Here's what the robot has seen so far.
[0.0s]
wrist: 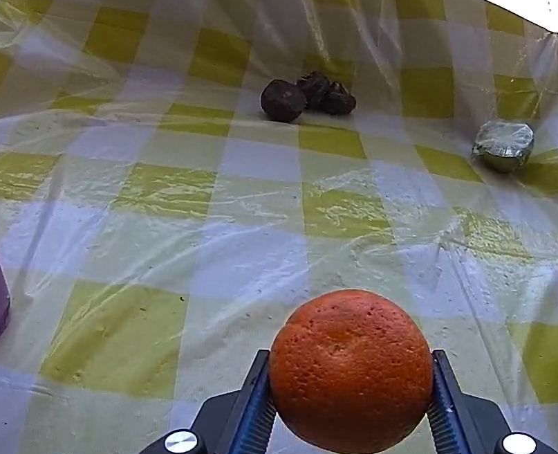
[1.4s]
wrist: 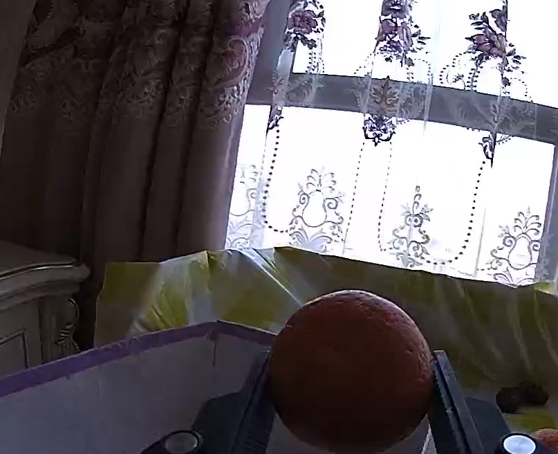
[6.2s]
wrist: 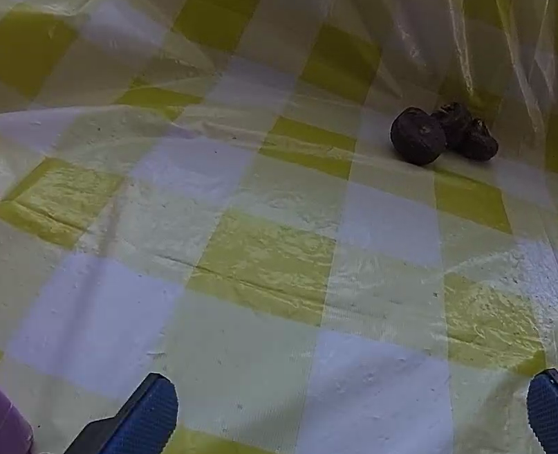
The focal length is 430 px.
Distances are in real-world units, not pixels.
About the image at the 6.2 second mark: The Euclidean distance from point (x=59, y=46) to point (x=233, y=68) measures 13.8 cm.
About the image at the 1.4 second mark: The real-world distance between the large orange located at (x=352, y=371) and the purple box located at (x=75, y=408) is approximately 30.5 cm.
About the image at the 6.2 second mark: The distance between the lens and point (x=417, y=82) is 32.9 cm.
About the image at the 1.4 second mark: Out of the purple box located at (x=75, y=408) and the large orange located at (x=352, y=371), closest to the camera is the large orange.
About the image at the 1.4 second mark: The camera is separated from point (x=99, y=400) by 32.8 cm.
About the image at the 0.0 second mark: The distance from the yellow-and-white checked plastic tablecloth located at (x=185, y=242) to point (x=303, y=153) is 14.3 cm.
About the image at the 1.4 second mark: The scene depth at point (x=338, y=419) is 9.3 cm.
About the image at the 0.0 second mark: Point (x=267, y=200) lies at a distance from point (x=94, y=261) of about 11.4 cm.
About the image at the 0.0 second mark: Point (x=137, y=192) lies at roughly 24.9 cm from the camera.
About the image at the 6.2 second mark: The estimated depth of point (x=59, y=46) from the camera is 24.9 cm.
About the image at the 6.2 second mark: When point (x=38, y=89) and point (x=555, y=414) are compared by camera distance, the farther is point (x=38, y=89).
